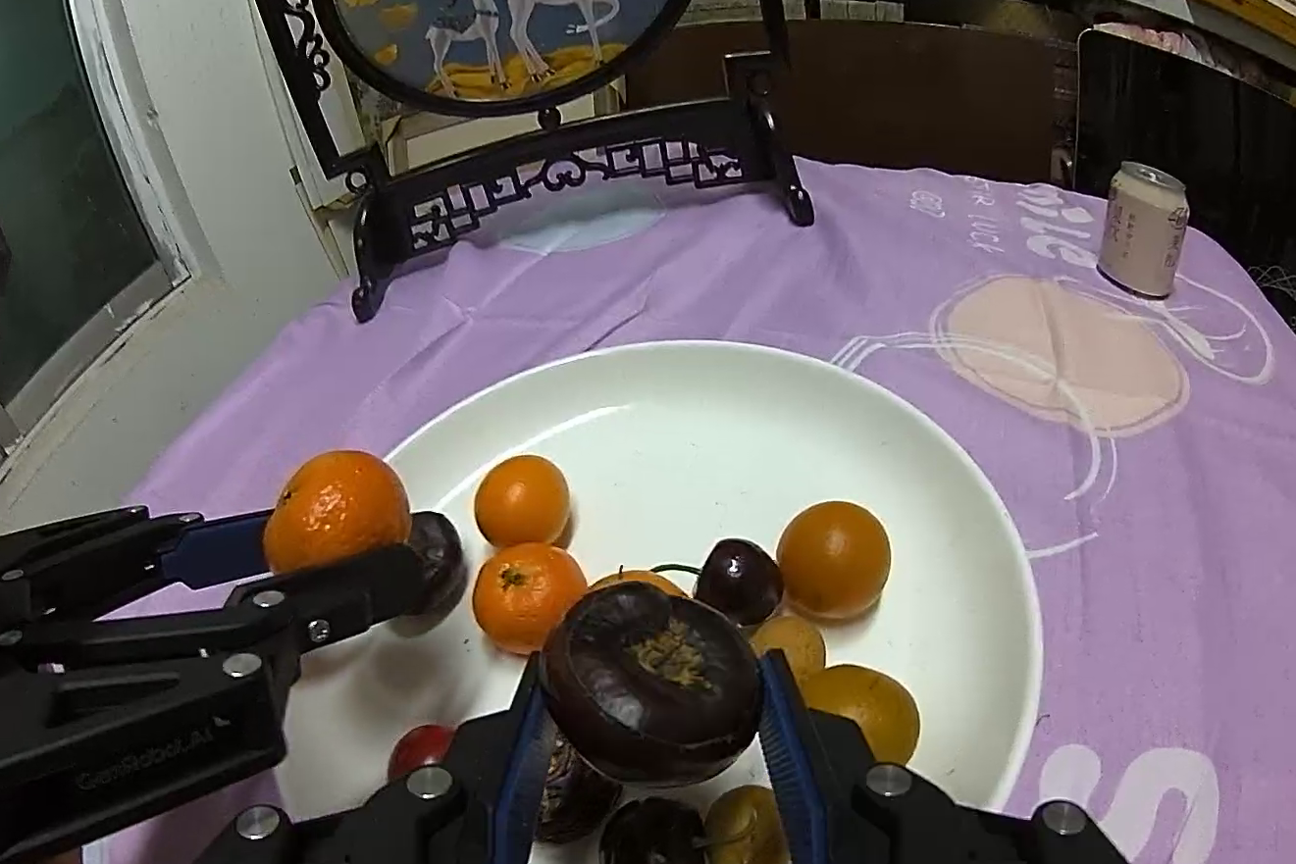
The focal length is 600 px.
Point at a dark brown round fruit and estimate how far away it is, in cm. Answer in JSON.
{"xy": [653, 685], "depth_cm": 10.0}
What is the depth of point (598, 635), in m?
0.106
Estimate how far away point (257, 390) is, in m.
0.401
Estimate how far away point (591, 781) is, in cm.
15.2
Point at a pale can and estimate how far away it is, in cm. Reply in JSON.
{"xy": [1144, 228], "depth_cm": 27.9}
